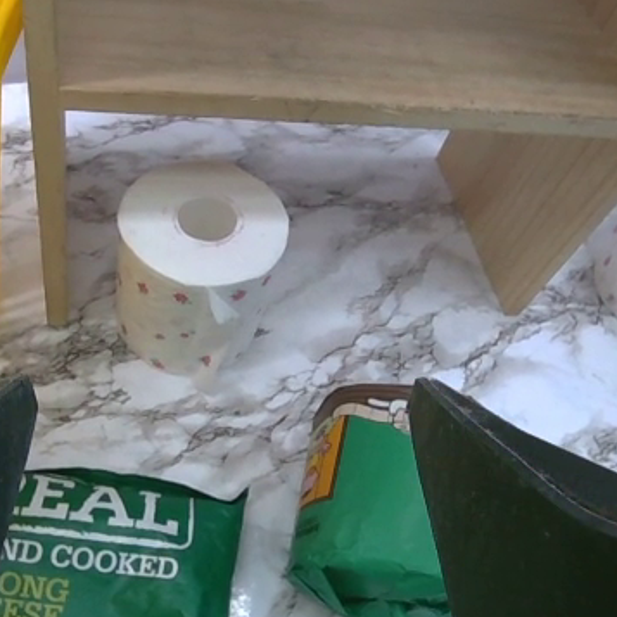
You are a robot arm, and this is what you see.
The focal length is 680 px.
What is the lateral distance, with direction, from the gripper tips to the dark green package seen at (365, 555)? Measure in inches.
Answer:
2.6in right.
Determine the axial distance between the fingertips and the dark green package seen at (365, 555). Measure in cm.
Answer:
4.6cm.
